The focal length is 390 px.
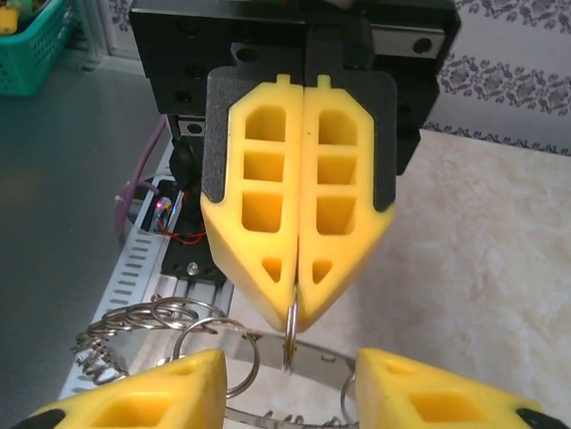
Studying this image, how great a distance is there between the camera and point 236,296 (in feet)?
1.376

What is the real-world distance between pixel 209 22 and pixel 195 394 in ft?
0.323

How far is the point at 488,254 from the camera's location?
50.8 centimetres

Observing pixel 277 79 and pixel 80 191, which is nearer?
pixel 277 79

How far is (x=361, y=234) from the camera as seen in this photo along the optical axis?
0.099m

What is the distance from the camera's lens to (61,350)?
1.186 ft

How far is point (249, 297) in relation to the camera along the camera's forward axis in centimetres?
10.8

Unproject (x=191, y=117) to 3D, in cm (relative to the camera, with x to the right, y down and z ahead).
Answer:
(-3.7, -3.8, 15.6)

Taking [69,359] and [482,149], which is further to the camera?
[482,149]

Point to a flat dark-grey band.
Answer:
(319, 361)

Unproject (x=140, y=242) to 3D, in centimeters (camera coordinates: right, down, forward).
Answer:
(-16.5, 3.2, 44.6)

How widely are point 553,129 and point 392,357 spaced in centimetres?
81.1

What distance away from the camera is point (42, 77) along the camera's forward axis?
0.579 m

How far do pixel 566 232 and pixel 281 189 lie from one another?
61.1cm

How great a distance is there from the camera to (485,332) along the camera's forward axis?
43.5cm

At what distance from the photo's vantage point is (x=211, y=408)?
0.262 feet

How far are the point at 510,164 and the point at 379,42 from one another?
0.610 metres

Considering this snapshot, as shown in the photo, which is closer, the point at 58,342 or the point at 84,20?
the point at 58,342
